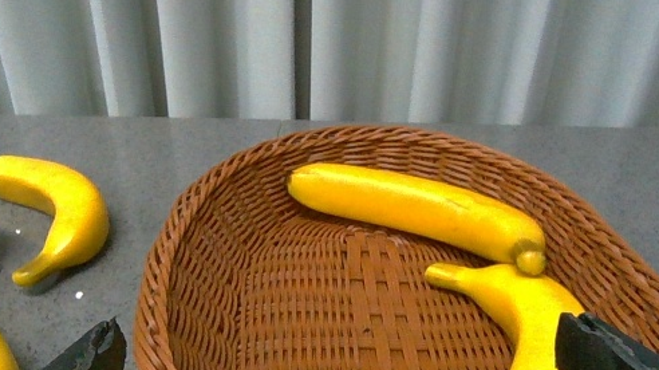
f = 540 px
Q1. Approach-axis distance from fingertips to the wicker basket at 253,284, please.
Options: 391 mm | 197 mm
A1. 197 mm

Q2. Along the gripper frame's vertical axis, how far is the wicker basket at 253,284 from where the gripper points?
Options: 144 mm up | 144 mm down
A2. 144 mm down

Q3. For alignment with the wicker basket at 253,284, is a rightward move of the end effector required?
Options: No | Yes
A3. No

